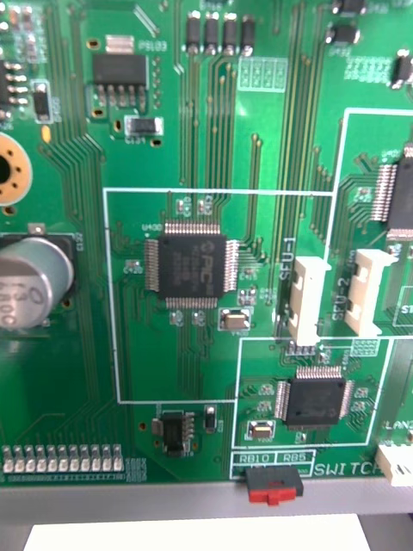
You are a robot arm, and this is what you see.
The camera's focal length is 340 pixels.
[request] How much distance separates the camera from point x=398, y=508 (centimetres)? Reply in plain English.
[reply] I'd estimate 7.1 cm.
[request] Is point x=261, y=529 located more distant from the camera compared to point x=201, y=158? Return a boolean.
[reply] True
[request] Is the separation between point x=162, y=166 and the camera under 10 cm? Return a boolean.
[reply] True
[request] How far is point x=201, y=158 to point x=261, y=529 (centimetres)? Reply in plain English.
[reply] Around 29.8 cm, point to point.
